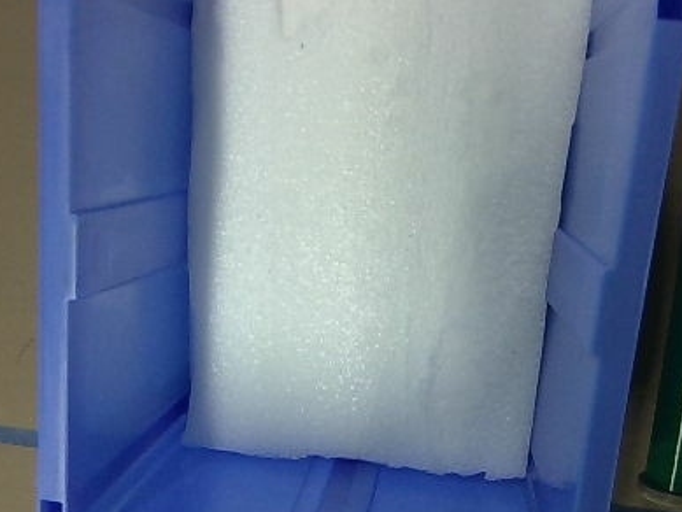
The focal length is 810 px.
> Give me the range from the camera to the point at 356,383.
~0.381 m
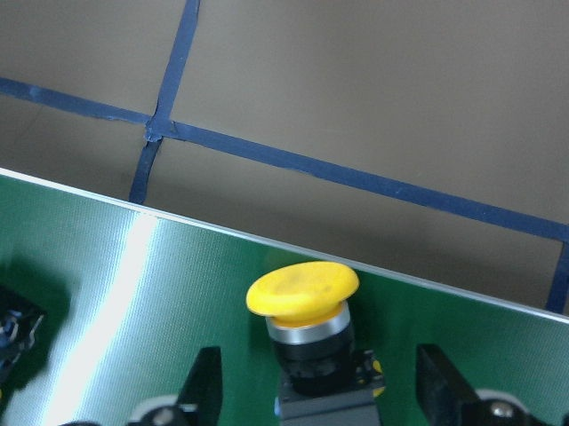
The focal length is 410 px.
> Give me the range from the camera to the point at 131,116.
~0.243 m
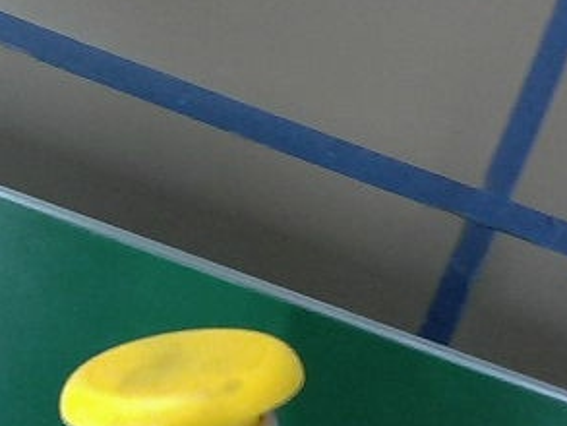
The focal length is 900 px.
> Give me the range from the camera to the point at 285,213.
~0.284 m
